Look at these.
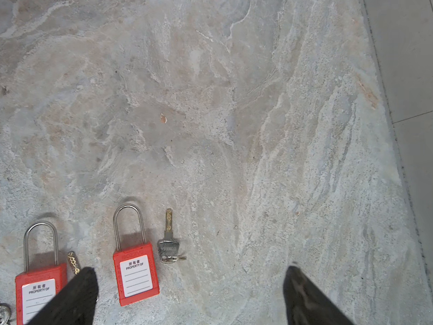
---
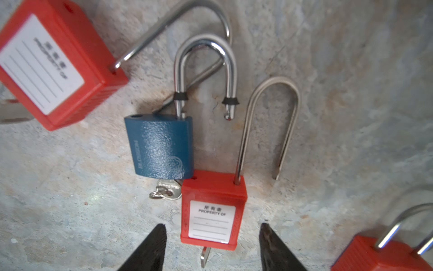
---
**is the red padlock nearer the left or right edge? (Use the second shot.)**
right

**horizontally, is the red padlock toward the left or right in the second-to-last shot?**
left

